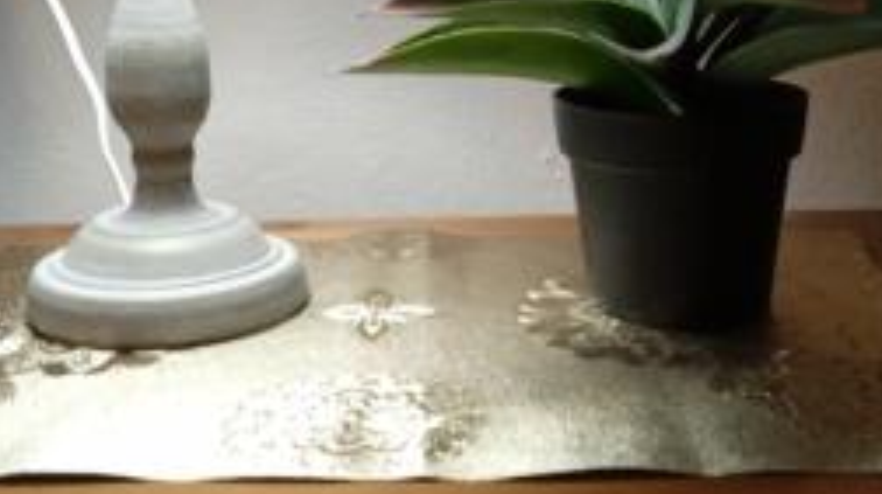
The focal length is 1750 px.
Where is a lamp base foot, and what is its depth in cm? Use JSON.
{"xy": [166, 278], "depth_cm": 64.7}
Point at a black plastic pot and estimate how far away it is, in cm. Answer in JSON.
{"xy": [684, 201], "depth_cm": 62.1}
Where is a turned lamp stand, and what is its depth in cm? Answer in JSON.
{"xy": [162, 117], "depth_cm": 66.0}
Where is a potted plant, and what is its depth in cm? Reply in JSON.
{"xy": [691, 19], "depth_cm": 59.1}
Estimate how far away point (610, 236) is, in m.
0.65
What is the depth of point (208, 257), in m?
0.66
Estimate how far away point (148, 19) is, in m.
0.66
